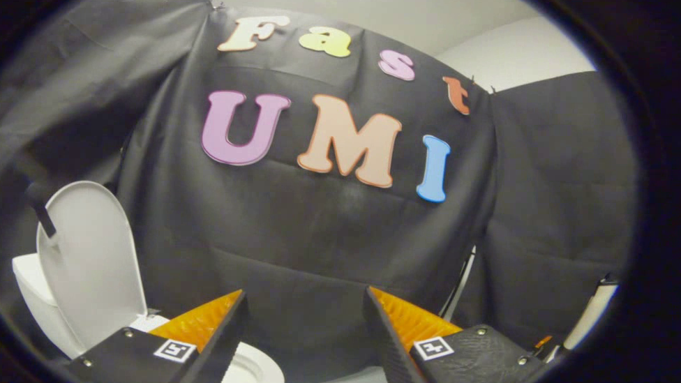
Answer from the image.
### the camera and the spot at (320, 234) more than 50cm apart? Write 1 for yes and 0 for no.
1

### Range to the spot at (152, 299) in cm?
Approximately 59.0cm

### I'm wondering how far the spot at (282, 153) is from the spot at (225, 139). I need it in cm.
Approximately 21.7cm

